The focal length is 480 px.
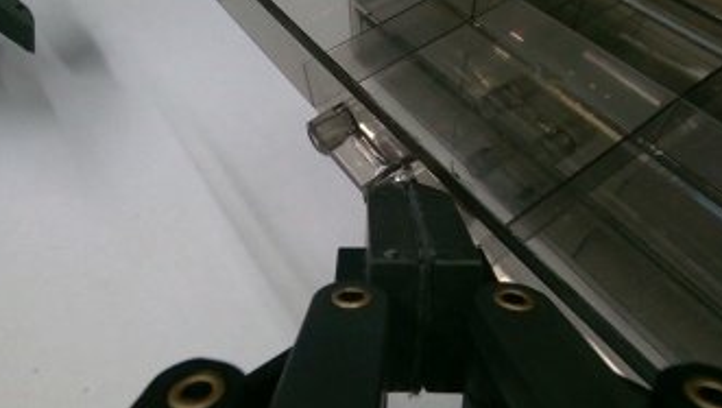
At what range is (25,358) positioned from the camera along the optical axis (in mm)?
179

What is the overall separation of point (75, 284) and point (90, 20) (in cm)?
19.1

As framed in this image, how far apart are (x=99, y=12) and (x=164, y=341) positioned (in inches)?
9.34

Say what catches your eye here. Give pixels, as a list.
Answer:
- small clear latch (345, 138)

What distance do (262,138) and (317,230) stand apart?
6.1 cm

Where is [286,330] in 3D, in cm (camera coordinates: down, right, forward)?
(4.7, -2.8, 17.9)

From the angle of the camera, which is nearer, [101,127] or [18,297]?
[18,297]

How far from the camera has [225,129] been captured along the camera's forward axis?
0.24m

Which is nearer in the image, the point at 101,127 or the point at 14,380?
the point at 14,380

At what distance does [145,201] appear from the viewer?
0.708 feet

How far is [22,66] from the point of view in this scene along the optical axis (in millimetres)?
277

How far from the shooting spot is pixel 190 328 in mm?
182

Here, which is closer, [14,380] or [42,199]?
[14,380]

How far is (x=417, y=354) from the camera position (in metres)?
0.08

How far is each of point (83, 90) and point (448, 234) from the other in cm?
25.7

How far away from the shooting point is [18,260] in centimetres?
20.3

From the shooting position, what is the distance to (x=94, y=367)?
0.577 ft

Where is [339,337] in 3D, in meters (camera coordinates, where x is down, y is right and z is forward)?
(0.017, -0.003, 0.061)
